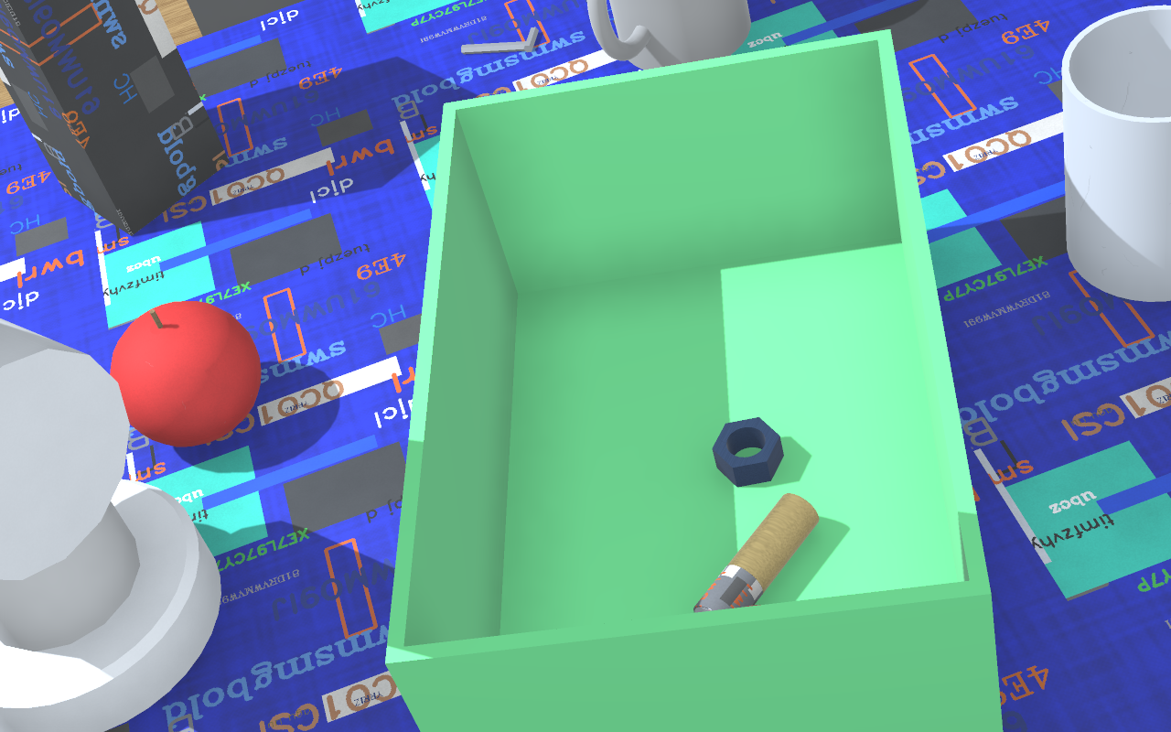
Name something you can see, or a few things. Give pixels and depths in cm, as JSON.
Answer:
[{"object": "battery", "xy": [761, 555], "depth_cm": 72.0}]

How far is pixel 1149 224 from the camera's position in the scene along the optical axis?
762 mm

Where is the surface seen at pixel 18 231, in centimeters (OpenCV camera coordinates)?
(-32.0, -7.6, 101.0)

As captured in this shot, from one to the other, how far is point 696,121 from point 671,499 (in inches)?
6.72

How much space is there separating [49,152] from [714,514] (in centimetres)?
45.9

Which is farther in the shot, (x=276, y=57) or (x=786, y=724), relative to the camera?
(x=276, y=57)

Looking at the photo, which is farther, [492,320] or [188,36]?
[188,36]

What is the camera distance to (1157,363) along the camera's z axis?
30.32 inches

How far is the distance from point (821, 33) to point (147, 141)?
14.60 inches

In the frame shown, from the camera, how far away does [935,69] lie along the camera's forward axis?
93.6cm

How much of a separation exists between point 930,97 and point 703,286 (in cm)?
17.0

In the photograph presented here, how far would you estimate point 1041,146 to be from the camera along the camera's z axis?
87.8 centimetres

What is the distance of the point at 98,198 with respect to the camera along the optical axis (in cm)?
98.2

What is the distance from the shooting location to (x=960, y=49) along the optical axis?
94.2 cm

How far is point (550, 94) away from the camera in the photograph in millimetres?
793

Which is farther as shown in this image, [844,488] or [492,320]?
[492,320]

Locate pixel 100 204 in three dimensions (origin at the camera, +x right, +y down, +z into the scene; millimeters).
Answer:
(-268, -89, 987)

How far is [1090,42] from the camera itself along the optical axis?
773 mm
